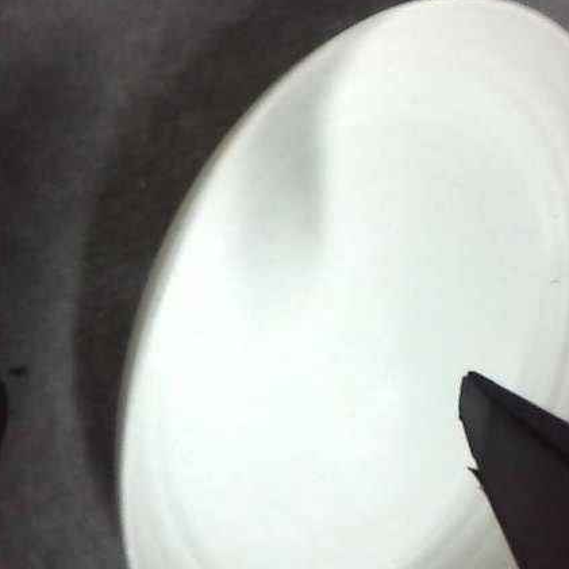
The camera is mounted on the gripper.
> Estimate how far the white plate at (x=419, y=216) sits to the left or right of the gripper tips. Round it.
Right by 6 centimetres
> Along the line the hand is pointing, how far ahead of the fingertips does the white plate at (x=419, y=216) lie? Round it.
8 centimetres
